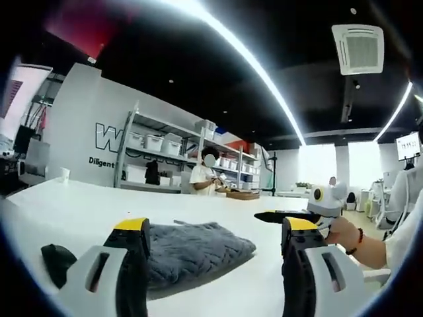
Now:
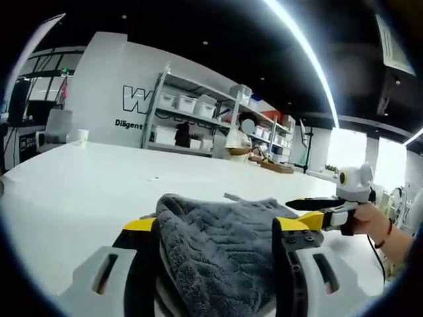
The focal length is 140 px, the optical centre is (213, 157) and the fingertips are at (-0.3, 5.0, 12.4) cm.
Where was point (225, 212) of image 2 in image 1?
[170, 230]
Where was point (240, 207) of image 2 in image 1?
[182, 227]
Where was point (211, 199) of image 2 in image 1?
[164, 223]
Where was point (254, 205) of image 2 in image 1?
[195, 226]
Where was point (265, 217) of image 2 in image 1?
[202, 234]
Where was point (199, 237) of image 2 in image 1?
[153, 244]
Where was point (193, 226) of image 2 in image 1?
[151, 237]
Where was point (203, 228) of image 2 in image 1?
[155, 239]
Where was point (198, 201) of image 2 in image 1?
[155, 224]
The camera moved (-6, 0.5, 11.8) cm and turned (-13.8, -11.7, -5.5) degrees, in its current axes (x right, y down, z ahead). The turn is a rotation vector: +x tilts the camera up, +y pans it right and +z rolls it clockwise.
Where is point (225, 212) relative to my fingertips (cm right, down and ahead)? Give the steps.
Match in image 1: (170, 230)
Lens distortion: too large to triangulate
Depth by eye ≈ 18.4 cm
Right of the camera ≈ 1.5 cm
Down from the camera ≈ 7.6 cm
Offset = (right, down, depth) − fingertips = (1.5, 7.6, 18.4) − (-0.3, 5.0, 12.4) = (1.8, 2.6, 6.0) cm
Between the fingers? no
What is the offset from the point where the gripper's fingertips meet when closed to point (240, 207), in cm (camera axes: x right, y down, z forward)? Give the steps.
Match in image 1: (182, 227)
Lens distortion: too large to triangulate
Depth by eye ≈ 20.9 cm
Right of the camera ≈ 4.2 cm
Down from the camera ≈ 7.8 cm
Offset = (right, down, depth) − fingertips = (4.2, 7.8, 20.9) − (-0.3, 5.0, 12.4) = (4.5, 2.8, 8.5) cm
Between the fingers? no
